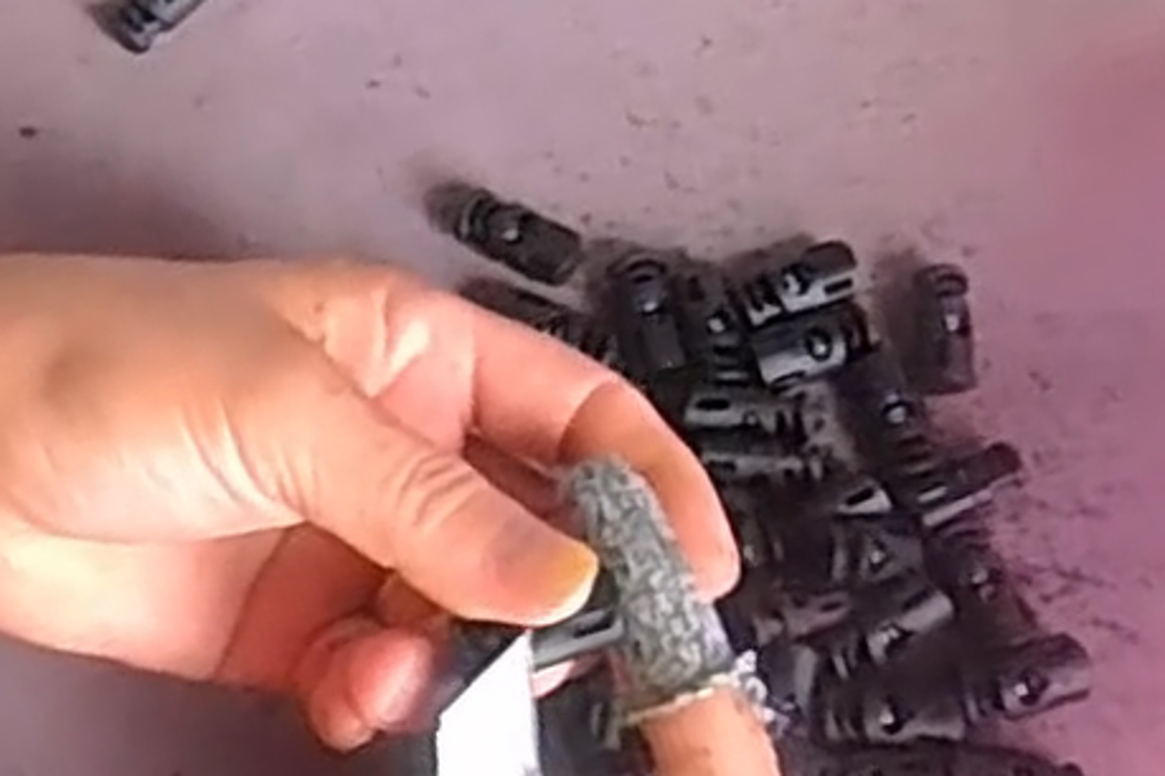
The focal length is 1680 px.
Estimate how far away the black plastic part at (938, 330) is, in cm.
36.3
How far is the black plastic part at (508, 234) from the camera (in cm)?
37.1
